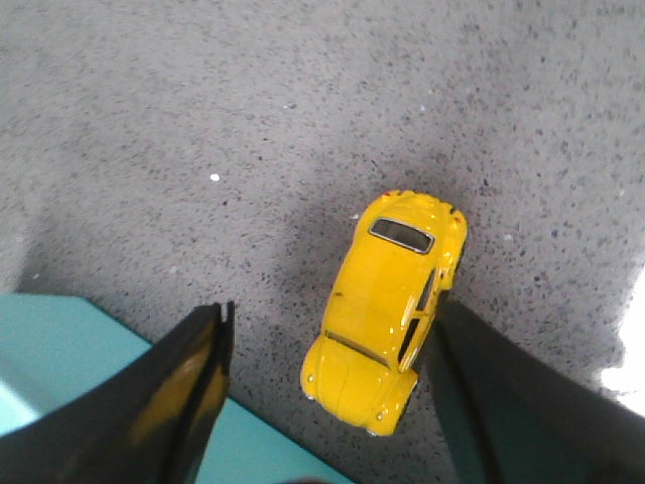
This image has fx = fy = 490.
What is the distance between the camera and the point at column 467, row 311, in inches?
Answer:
4.2 in
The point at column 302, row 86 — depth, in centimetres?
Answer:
26.7 cm
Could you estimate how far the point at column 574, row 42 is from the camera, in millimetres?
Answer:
217 mm
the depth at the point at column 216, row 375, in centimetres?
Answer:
10.6 cm
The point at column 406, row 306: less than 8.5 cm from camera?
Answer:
no
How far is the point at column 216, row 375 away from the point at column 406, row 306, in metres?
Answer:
0.103 m
